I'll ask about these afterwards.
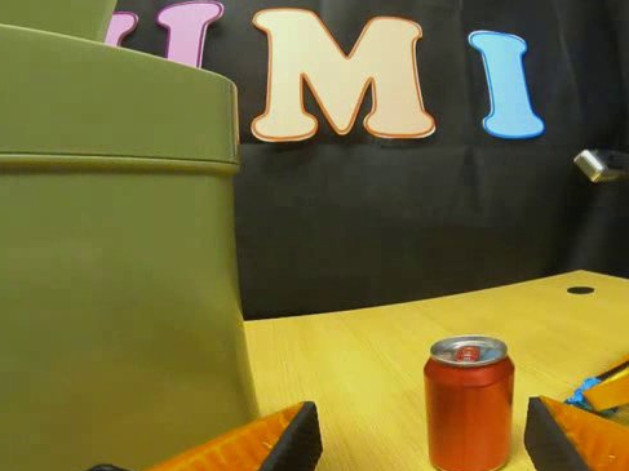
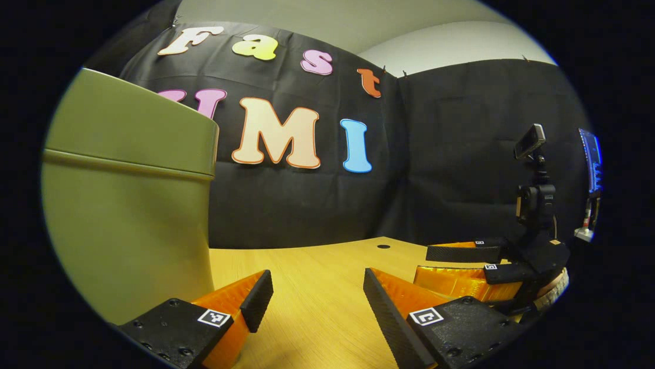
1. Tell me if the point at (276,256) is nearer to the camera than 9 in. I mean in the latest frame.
no
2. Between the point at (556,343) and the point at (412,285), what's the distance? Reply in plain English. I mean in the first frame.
Roughly 12.7 in in a straight line.
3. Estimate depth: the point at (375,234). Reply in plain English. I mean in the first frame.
Roughly 28.0 in.
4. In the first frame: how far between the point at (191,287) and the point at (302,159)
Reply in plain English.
About 21.6 in.
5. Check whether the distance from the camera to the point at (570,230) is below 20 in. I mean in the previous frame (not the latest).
no
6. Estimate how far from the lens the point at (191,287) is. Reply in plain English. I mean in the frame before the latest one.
It's about 6.0 in away.
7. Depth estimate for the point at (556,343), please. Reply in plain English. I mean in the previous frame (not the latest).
Maybe 17.2 in.
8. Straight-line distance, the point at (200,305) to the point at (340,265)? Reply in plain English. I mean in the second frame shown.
Somewhere around 19.1 in.
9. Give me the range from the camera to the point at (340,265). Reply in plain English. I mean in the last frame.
Approximately 19.7 in.
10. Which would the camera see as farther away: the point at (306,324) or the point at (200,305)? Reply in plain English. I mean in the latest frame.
The point at (306,324).
